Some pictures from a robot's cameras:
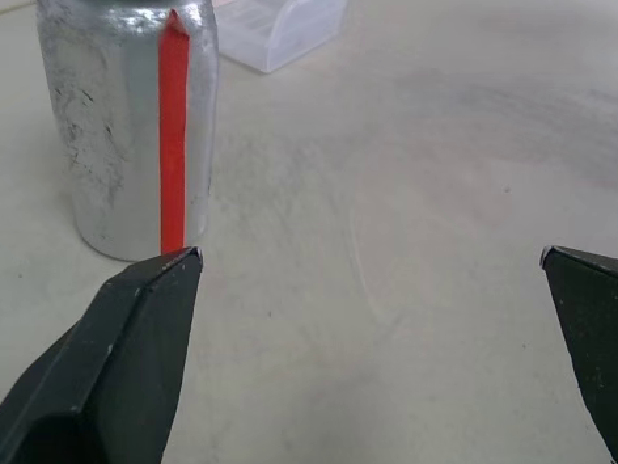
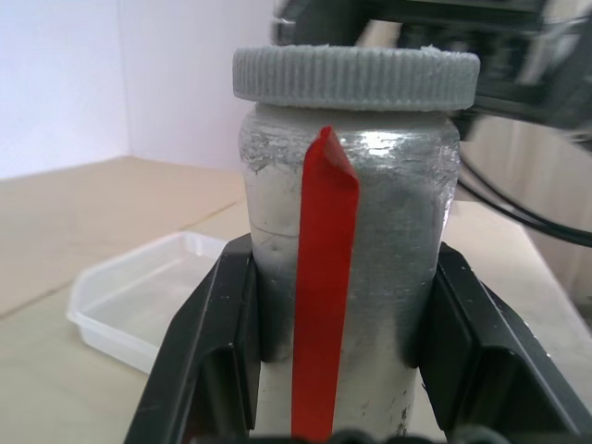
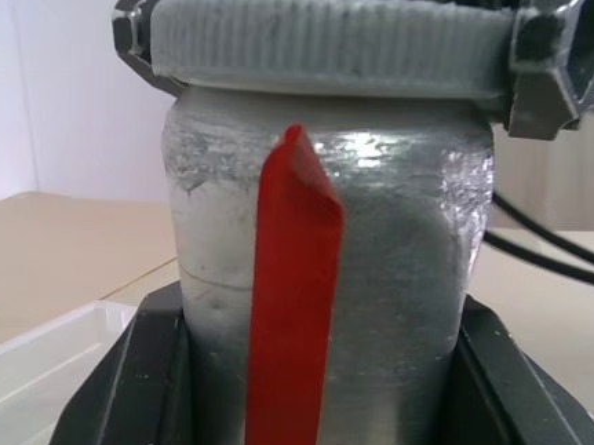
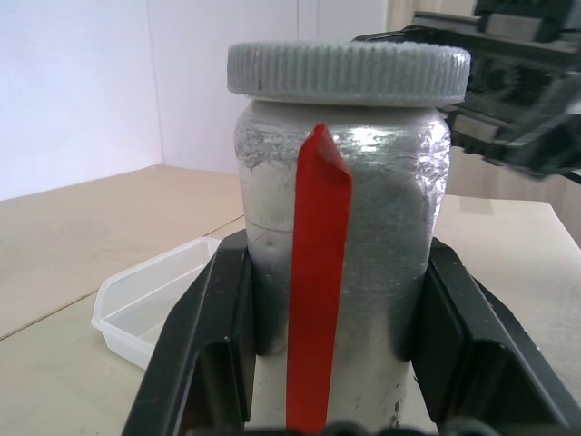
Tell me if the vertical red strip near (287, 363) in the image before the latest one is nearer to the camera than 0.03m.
Nope
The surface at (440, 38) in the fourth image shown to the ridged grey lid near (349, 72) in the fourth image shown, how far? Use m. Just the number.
0.106
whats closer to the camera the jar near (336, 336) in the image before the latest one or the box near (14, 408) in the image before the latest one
jar
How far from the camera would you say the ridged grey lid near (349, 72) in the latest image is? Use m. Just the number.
0.057
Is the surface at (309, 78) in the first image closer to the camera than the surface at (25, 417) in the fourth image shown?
Nope
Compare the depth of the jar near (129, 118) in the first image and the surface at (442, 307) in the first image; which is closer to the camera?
jar near (129, 118) in the first image
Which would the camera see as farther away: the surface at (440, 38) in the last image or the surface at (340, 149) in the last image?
surface at (440, 38) in the last image
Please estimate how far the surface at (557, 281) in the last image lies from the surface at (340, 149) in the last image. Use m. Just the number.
0.353
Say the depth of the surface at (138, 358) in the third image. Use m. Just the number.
0.067
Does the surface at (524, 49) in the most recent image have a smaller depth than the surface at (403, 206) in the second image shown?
Nope
